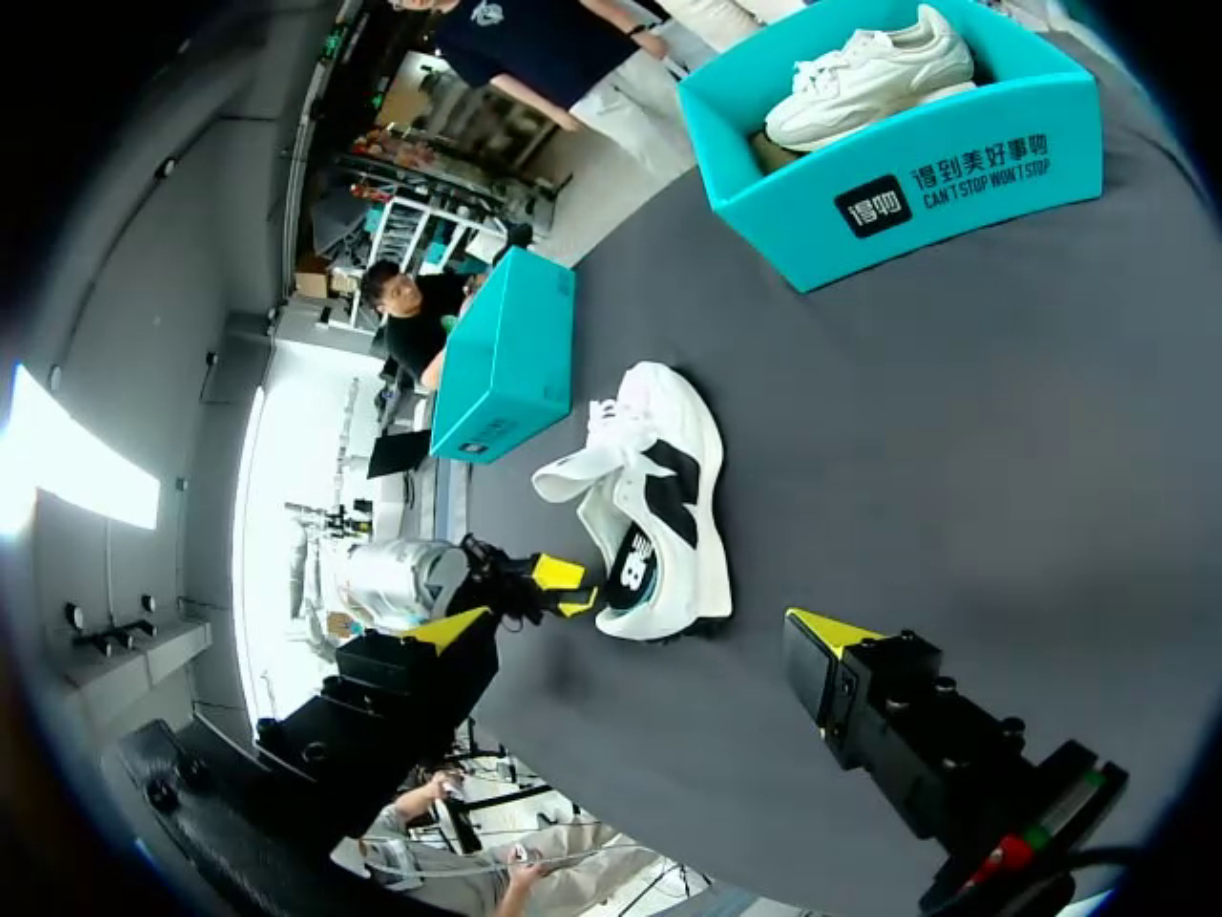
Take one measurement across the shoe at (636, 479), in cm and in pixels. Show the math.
Physical size ≈ 23.9 cm
Endpoints: (601, 401), (698, 617)
Size in the image = √((698 - 601)² + (617 - 401)²) = 237 px
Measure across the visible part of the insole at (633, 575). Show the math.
Physical size ≈ 7.1 cm
Endpoints: (620, 611), (648, 537)
Size in the image = √((648 - 620)² + (611 - 537)²) = 79 px
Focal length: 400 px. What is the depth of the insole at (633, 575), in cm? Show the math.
Distance from the camera = focal length × physical size / size in the image = 400 × 7.1 / 79 = 35.9 cm
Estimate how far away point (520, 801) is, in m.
1.976
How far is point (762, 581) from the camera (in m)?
0.341
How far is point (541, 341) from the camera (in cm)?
61.3
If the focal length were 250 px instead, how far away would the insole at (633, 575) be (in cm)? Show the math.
Distance from the camera = focal length × physical size / size in the image = 250 × 7.1 / 79 = 22.5 cm
